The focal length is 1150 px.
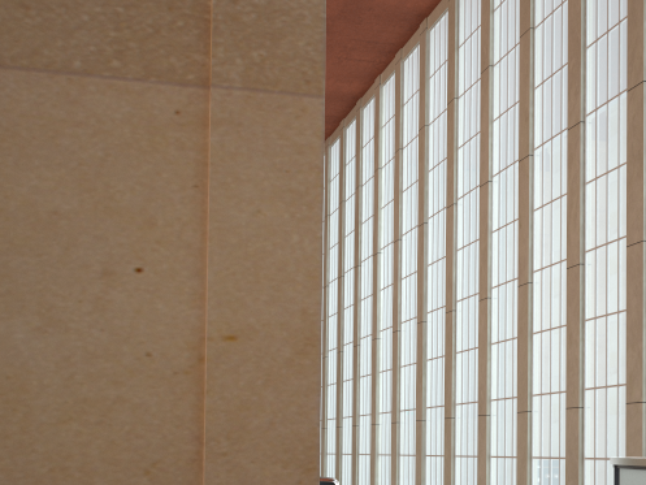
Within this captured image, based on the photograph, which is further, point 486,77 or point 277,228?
point 486,77

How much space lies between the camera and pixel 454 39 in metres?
39.0

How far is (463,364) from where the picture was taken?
3637 centimetres

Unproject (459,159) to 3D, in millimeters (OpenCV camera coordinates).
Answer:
(4475, -2702, 38144)

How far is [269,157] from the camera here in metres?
5.65

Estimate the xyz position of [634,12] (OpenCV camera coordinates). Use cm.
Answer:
(694, -508, 2602)

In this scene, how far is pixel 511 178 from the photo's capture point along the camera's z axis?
33.3 meters

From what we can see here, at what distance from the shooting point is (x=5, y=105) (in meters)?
5.47

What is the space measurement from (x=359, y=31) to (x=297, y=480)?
39771mm

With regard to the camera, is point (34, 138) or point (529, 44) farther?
point (529, 44)

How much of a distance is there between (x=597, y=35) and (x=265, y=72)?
940 inches

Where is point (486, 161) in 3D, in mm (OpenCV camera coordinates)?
(4938, -2416, 35040)

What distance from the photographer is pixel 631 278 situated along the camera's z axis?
988 inches

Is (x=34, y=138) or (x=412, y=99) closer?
(x=34, y=138)

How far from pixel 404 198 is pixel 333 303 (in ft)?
41.7

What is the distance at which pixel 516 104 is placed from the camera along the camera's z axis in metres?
33.3

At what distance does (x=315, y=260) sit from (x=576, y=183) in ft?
77.8

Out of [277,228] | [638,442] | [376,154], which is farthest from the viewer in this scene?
[376,154]

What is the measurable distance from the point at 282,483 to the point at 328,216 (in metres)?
52.3

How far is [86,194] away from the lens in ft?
17.9

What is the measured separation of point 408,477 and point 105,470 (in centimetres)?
3728

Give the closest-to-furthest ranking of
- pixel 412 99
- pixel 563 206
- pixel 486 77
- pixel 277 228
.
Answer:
pixel 277 228, pixel 563 206, pixel 486 77, pixel 412 99

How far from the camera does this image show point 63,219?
5428 millimetres
